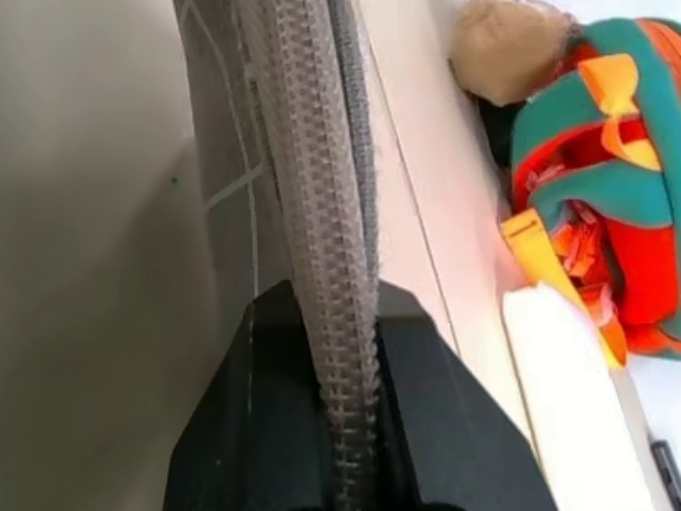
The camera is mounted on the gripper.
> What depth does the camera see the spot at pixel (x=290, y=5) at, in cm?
6.4cm
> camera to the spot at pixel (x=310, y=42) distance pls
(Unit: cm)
6.5cm
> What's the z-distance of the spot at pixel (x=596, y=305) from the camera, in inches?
18.0in
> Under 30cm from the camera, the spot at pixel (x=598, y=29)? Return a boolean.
False
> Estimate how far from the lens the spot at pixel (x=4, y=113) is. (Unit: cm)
13.5cm
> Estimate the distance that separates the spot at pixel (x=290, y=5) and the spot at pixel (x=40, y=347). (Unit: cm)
8.5cm
